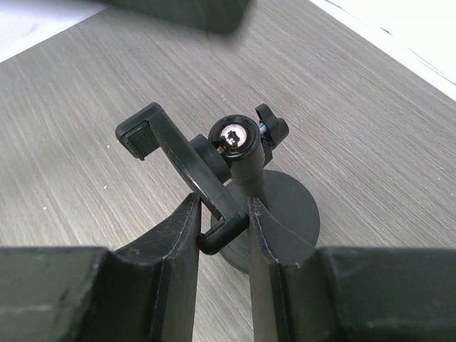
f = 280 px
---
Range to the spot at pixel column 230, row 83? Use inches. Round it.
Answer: Roughly 15 inches.
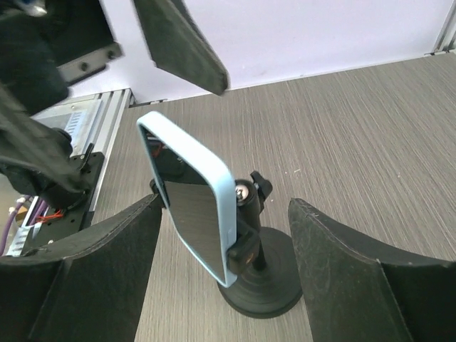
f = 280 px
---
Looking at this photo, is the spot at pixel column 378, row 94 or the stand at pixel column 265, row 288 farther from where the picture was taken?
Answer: The spot at pixel column 378, row 94.
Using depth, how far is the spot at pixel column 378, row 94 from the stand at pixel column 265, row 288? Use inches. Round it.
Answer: Roughly 16 inches.
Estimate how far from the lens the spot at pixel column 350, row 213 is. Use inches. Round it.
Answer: Roughly 15 inches.
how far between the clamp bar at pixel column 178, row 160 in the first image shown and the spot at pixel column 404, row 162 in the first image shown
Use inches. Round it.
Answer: Roughly 12 inches.
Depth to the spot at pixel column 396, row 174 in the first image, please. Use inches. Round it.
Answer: Roughly 12 inches.
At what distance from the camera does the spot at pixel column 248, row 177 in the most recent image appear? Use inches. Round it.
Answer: Roughly 18 inches.
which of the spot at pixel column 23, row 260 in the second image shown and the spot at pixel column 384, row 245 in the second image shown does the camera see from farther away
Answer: The spot at pixel column 384, row 245 in the second image shown.
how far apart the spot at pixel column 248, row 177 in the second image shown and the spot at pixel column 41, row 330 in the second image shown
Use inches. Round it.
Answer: Roughly 15 inches.
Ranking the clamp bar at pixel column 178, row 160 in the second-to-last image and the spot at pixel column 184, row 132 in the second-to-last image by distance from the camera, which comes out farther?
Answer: The spot at pixel column 184, row 132 in the second-to-last image.
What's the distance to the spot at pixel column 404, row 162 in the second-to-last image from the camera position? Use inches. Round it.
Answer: Roughly 13 inches.
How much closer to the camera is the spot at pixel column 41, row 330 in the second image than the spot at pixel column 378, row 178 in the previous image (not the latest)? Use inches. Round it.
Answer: 10 inches.
